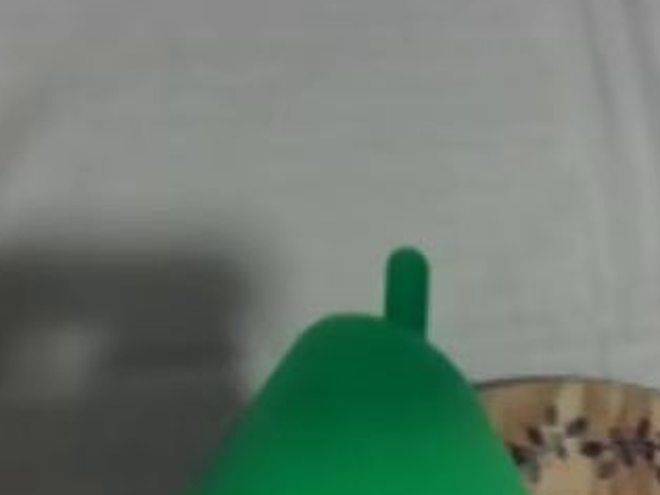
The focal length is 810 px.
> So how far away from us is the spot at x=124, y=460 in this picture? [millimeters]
278mm
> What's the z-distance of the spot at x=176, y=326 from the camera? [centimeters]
29.3cm
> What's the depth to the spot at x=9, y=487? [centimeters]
26.9cm
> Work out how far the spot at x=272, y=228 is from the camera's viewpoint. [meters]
0.310m
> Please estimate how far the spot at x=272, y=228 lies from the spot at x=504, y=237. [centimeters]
9.4cm
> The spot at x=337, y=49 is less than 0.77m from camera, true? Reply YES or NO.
YES
